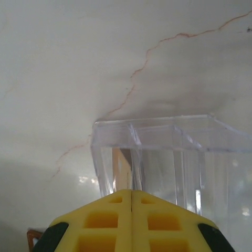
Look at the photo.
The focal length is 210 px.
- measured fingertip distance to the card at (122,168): 8.7 cm.
